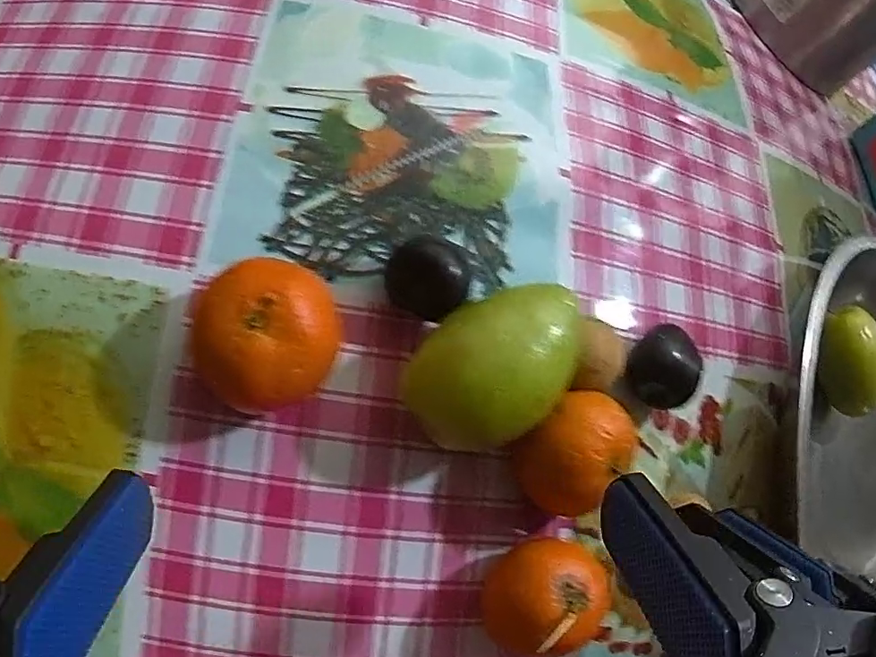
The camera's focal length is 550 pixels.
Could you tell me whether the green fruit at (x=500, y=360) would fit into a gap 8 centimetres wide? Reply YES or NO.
YES
